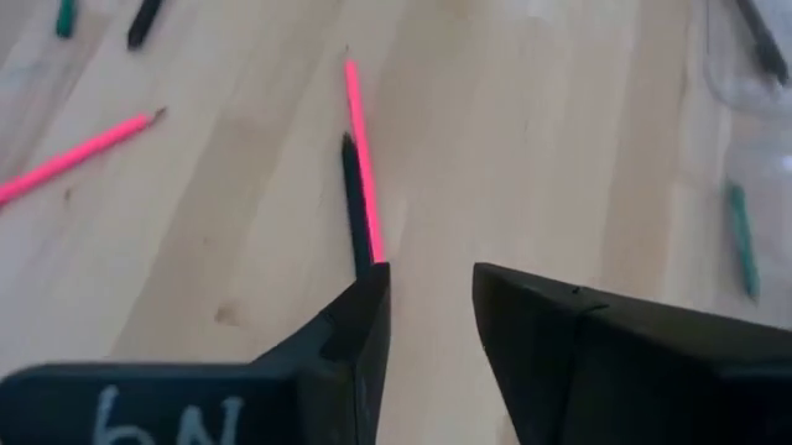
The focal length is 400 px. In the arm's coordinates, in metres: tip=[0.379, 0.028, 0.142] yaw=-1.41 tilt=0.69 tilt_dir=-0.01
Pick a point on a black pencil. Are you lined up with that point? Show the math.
Black pencil: at (353, 183)
Spot straight below the gripper: (382, 325)
Error right in the image ≈ -0.021 m
Error up in the image ≈ 0.090 m
Image right, in the arm's axes = (cos(yaw), sin(yaw)) = (cos(-1.41), sin(-1.41)) = (0.160, -0.987)
Image up, in the arm's axes = (-sin(yaw), cos(yaw)) = (0.987, 0.160)
Move = error right × image right + error up × image up = -0.021 × (0.160, -0.987) + 0.090 × (0.987, 0.160) = (0.085, 0.035) m
New position = tip + move = (0.379, 0.028) + (0.085, 0.035) = (0.464, 0.063) m
Length of the move = √(0.085² + 0.035²) = 0.092 m
Lined up (within 0.02 m)? 0.092 ≥ 0.02, so no
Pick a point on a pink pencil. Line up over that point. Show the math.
Pink pencil: at (125, 130)
Spot straight below the gripper: (382, 325)
Error right in the image ≈ -0.168 m
Error up in the image ≈ 0.118 m
Image right, in the arm's axes = (cos(yaw), sin(yaw)) = (cos(-1.41), sin(-1.41)) = (0.160, -0.987)
Image up, in the arm's axes = (-sin(yaw), cos(yaw)) = (0.987, 0.160)
Move = error right × image right + error up × image up = -0.168 × (0.160, -0.987) + 0.118 × (0.987, 0.160) = (0.090, 0.185) m
New position = tip + move = (0.379, 0.028) + (0.090, 0.185) = (0.469, 0.213) m
Length of the move = √(0.090² + 0.185²) = 0.206 m
Already lined up (within 0.02 m)? 0.206 ≥ 0.02, so no
